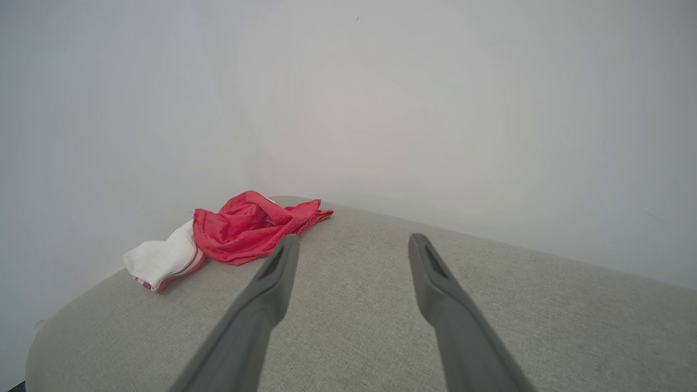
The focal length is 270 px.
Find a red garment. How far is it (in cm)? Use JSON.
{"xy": [238, 233], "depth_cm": 45.4}
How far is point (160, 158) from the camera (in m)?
0.807
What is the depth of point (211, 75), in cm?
84.6
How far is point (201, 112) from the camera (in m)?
0.863
